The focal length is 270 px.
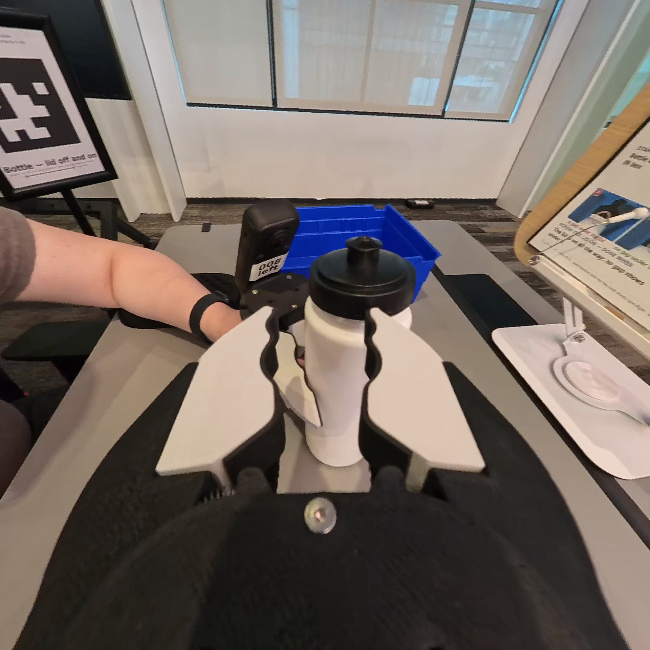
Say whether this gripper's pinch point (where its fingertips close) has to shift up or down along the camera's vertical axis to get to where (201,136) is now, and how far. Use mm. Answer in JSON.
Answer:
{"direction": "up", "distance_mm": 1598}

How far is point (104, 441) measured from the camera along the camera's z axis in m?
0.293

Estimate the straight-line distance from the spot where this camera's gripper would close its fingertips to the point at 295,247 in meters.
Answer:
0.456

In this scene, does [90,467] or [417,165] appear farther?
[417,165]

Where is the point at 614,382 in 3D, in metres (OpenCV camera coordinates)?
(0.387, 0.076, 0.365)

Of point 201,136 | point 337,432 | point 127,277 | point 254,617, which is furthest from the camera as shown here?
point 201,136

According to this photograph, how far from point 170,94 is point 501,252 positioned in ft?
9.580

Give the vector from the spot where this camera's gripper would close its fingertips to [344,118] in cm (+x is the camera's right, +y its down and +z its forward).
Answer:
(17.6, -181.5, 225.7)

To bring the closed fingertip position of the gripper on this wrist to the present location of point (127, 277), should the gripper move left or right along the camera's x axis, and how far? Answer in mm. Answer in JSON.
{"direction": "left", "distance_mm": 265}

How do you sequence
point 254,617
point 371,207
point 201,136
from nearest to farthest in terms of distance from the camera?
point 254,617
point 371,207
point 201,136

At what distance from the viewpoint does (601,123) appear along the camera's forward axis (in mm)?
2396

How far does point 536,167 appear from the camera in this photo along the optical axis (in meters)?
2.645

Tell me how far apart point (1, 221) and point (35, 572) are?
342mm

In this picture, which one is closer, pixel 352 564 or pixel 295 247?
pixel 352 564

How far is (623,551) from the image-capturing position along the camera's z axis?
0.244 meters

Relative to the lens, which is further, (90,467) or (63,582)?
(90,467)

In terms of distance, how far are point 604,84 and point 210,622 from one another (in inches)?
154.43

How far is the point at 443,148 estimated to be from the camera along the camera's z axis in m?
2.692

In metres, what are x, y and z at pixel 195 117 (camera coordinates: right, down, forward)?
(-1.062, -1.697, 2.236)

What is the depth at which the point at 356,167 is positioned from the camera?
2673 millimetres

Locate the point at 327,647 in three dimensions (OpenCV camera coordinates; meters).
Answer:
(0.000, 0.044, 0.037)

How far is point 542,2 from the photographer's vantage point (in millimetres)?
2159

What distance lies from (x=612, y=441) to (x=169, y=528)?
45.8cm

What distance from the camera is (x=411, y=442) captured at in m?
0.067

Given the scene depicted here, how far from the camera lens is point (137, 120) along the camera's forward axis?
6.693 ft

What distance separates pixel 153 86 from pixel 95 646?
9.818ft

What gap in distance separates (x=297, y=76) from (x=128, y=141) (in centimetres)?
143.0
